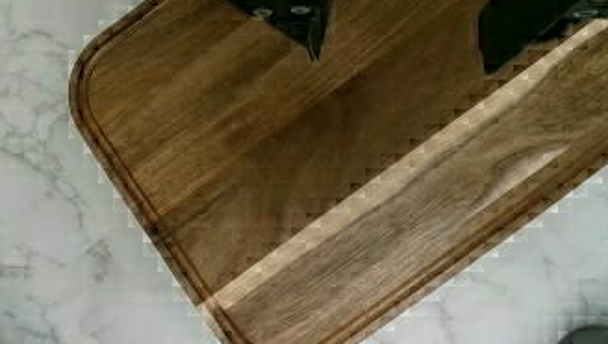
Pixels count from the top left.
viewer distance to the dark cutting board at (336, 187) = 43.1 centimeters
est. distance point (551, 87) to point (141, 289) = 34.5 centimeters
